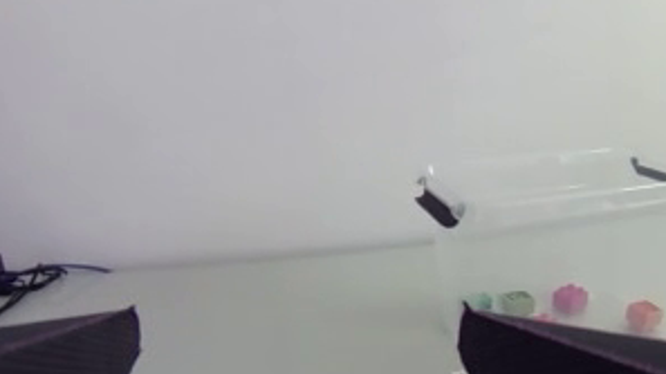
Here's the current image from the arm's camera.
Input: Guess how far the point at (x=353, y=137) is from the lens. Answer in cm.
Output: 79.0 cm
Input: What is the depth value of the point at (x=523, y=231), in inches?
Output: 15.0 in
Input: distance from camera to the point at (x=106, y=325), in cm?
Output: 8.5 cm
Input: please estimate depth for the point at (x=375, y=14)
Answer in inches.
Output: 29.6 in
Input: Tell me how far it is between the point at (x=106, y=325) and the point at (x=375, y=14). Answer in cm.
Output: 73.7 cm
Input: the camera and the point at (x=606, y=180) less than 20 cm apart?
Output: No
